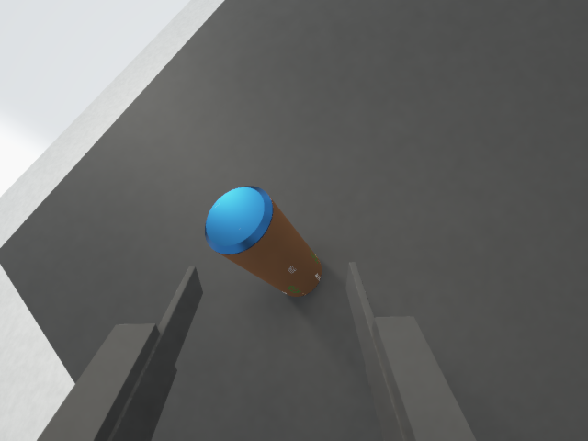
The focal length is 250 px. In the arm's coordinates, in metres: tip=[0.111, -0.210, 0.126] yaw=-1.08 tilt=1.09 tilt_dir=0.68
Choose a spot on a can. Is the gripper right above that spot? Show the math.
Can: pixel (262, 241)
Going straight down, the gripper lands at: (337, 320)
Offset right in the image ≈ -0.019 m
Offset up in the image ≈ 0.033 m
Image right, in the arm's axes = (cos(yaw), sin(yaw)) = (cos(-1.08), sin(-1.08)) = (0.471, -0.882)
Image up, in the arm's axes = (-sin(yaw), cos(yaw)) = (0.882, 0.471)
Move = offset right * image right + offset up * image up = -0.019 * (0.471, -0.882) + 0.033 * (0.882, 0.471) = (0.020, 0.032) m
Target = tip + move = (0.111, -0.210) + (0.020, 0.032) = (0.131, -0.178) m
Length of the move = sqrt(0.020^2 + 0.032^2) = 0.038 m
Lined up (within 0.02 m)? 0.038 >= 0.02, so no
